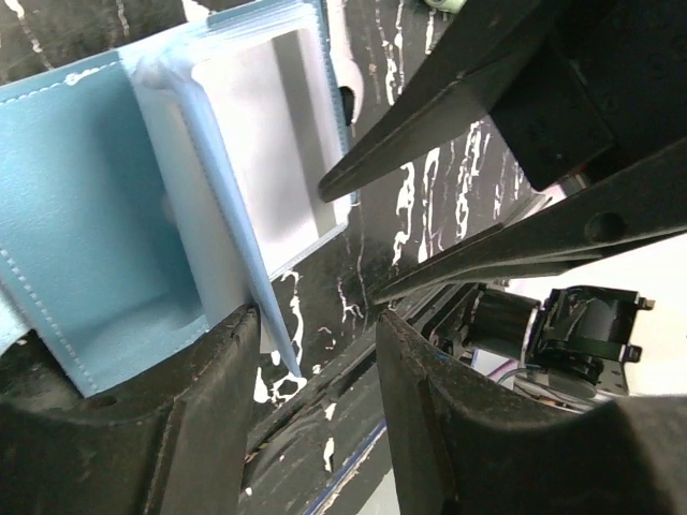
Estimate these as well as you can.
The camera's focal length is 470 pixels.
Of the spot at pixel (414, 29) and the spot at pixel (199, 136), the lower depth value goes to the spot at pixel (199, 136).
For the spot at pixel (259, 300) versus the spot at pixel (276, 177), the deeper object is the spot at pixel (276, 177).
The real-world distance between the spot at pixel (186, 156) and the spot at pixel (414, 29) is approximately 21.2 centimeters.
Checking the spot at pixel (186, 156) against the spot at pixel (558, 176), the farther from the camera turns out to be the spot at pixel (558, 176).
The distance from the spot at pixel (276, 177) to the spot at pixel (259, 300) is 5.9 centimeters.
The distance between the lens and the spot at pixel (566, 334) is 39.4 centimeters.
